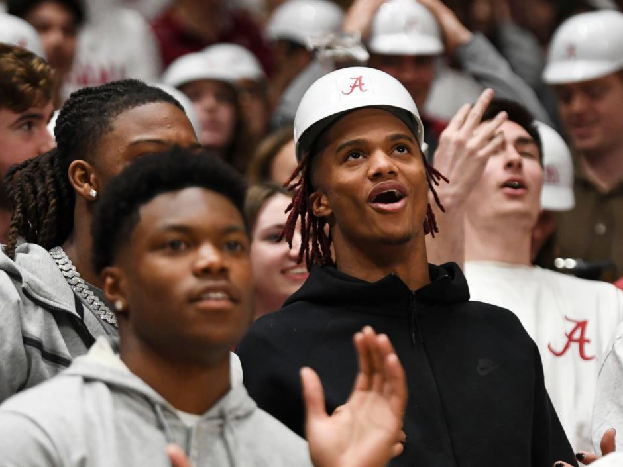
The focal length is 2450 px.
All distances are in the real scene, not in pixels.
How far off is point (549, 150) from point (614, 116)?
1.99m

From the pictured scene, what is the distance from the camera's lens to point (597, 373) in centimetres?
930

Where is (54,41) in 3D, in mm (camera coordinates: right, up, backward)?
(-1473, 1099, -14024)

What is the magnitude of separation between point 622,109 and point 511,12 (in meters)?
4.31

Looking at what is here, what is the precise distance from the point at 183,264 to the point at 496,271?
188 inches

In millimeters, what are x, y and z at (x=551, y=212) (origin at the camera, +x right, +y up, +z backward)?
(1154, 102, -11773)

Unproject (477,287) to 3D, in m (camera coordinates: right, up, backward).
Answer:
(0.66, -0.22, -9.79)

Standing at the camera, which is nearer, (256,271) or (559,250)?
(256,271)

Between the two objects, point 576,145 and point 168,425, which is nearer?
point 168,425

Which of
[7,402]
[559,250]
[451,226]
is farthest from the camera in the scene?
[559,250]

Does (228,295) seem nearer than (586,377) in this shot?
Yes

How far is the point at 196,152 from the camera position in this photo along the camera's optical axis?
603 centimetres

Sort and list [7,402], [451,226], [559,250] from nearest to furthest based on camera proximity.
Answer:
[7,402]
[451,226]
[559,250]

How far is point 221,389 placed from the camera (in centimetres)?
561

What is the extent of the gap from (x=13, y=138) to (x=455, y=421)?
219 cm

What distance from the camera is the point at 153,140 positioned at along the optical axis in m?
7.23

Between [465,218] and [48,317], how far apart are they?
3.77 meters

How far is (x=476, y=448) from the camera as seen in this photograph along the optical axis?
6910mm

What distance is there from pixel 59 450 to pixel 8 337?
152 cm

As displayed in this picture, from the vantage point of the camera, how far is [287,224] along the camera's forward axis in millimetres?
7902

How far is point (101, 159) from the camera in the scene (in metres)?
7.27

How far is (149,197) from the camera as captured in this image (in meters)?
5.62

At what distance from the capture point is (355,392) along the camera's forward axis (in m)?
5.76
